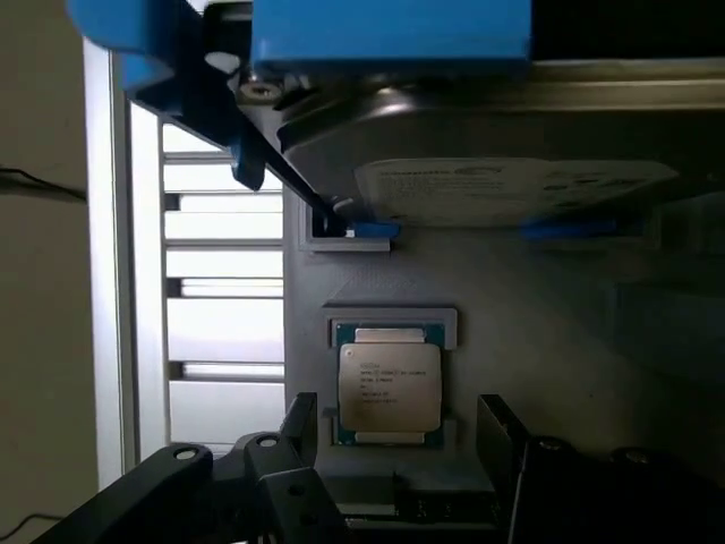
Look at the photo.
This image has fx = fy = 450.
Is the blue-bracketed hard drive @ (510, 183) less than 7 inches out from the lens?
[A] Yes [B] No

A

What distance separates point (150, 178) from the camera?
[A] 7.9 inches [B] 3.7 inches [C] 17.1 inches [D] 1.7 inches

A

Does point (103, 338) fall at a range of less than 5.1 inches from the camera?
[A] Yes [B] No

B

For the log: distance between point (320, 430) and the blue-bracketed hard drive @ (510, 183)?
[A] 5.4 inches [B] 25.1 inches [C] 54.3 inches [D] 11.6 inches

A

Can you tell how far point (358, 507) is from the camera?
[A] 4.3 inches [B] 6.9 inches

B

Estimate the camera's range to point (320, 430).
[A] 7.3 inches [B] 14.4 inches [C] 28.1 inches [D] 55.0 inches

A

Roughly how far is point (62, 282) from point (150, 178) in the actual scene?
[A] 58.2 inches [B] 41.3 inches [C] 29.4 inches [D] 20.9 inches

B

